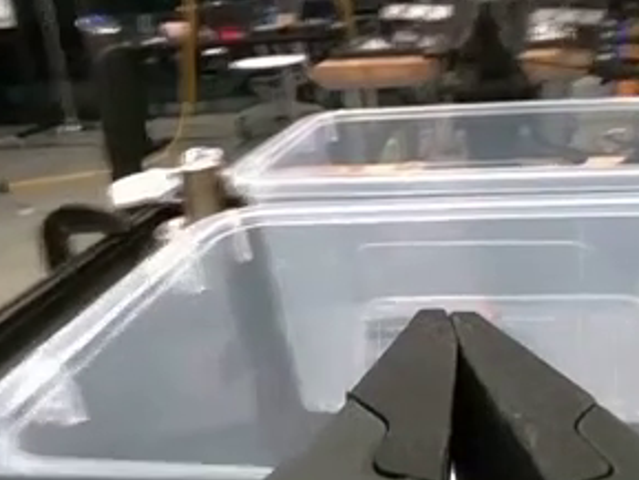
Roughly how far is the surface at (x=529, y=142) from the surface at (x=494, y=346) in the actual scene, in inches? 17.4 in
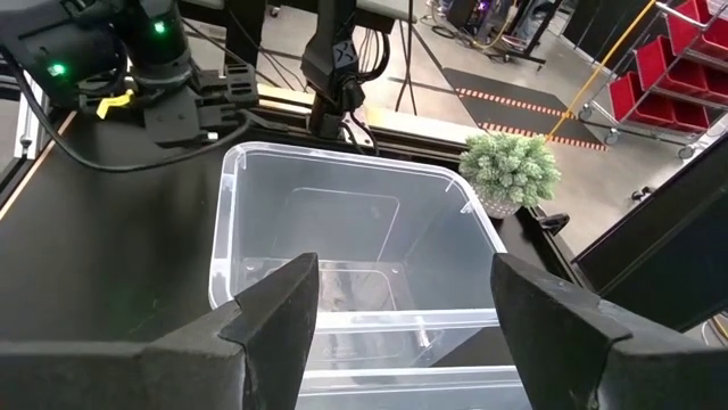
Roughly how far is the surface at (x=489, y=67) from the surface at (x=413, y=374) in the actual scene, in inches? 175.2 in
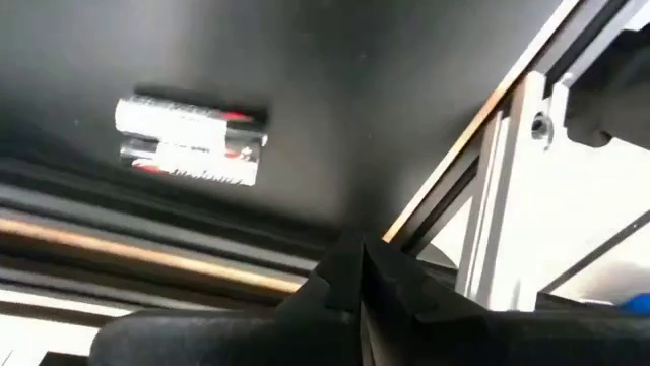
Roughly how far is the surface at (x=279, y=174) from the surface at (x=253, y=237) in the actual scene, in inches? 1.6 in
